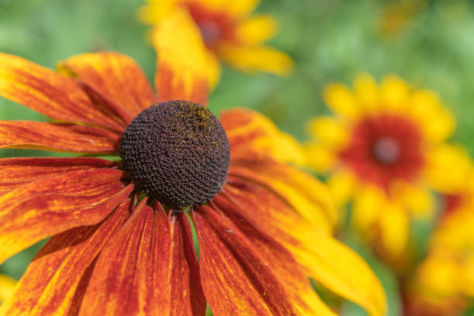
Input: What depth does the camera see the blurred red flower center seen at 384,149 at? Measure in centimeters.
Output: Around 27.0 cm
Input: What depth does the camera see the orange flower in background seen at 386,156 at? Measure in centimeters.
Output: Around 26.9 cm
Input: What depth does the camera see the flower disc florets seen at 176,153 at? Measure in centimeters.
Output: Around 14.1 cm
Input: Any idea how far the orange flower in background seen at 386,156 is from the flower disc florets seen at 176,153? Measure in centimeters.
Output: Around 14.4 cm
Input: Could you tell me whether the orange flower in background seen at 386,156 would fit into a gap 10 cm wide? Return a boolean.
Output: True
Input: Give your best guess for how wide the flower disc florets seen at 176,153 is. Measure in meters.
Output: Around 0.020 m
